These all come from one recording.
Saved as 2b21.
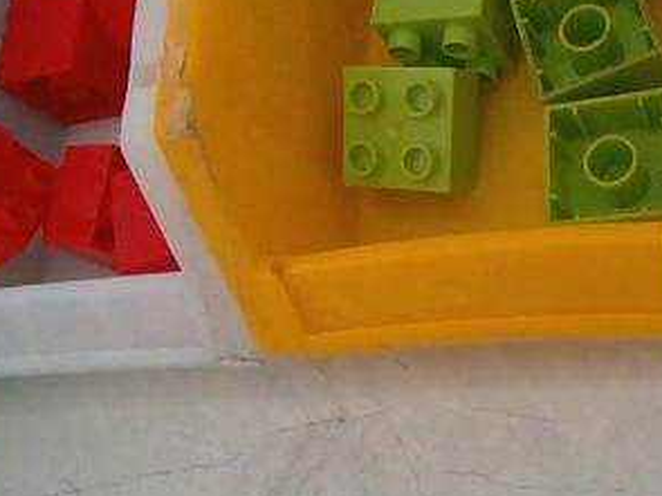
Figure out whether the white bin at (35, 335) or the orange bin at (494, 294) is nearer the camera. The orange bin.
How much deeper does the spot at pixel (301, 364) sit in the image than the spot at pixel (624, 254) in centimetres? Approx. 8.1 cm.
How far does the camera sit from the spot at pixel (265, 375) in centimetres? Approx. 26.3 cm.
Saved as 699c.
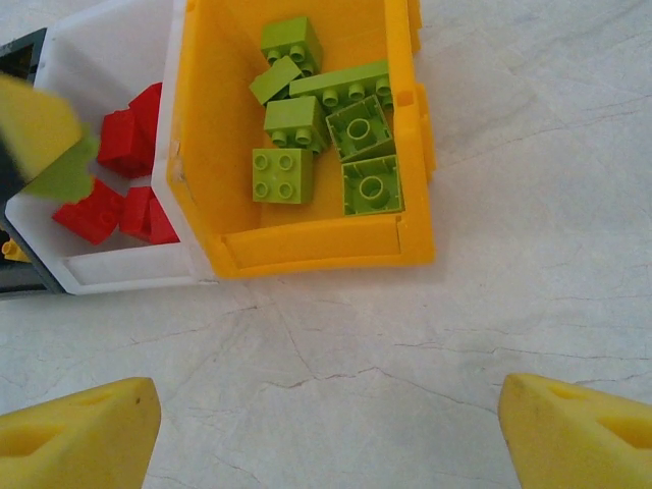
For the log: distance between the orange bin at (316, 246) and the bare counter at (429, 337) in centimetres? Approx. 7.7 cm.
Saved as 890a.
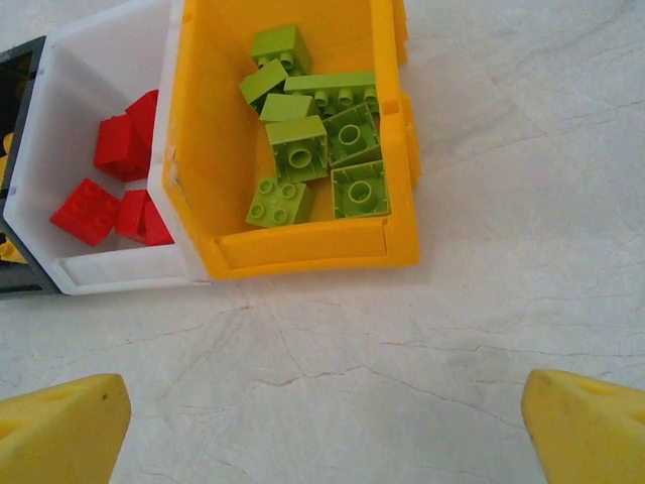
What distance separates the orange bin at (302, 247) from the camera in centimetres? Approx. 20.2 cm.
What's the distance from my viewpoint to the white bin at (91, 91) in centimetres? Approx. 28.3 cm.
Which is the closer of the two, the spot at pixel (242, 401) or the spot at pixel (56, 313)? The spot at pixel (242, 401).
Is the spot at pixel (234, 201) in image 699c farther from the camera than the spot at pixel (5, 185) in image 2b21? No.
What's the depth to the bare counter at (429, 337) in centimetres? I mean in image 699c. Approx. 20.8 cm.
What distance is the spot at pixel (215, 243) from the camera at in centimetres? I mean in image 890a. Approx. 21.0 cm.
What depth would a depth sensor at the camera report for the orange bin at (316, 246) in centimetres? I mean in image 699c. Approx. 19.6 cm.
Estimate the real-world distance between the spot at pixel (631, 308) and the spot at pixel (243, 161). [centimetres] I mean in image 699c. Approx. 21.0 cm.
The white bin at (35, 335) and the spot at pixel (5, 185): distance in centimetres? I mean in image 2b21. Approx. 4.6 cm.
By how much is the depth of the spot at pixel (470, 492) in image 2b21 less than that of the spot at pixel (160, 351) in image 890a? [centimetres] 4.6 cm.
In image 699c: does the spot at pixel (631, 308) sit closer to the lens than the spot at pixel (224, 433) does Yes.
